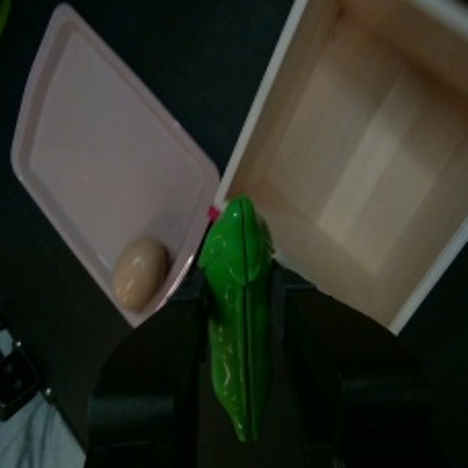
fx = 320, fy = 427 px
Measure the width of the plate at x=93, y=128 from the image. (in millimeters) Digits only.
237

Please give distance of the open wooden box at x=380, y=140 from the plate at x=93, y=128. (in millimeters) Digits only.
267

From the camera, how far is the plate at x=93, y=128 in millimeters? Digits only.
328

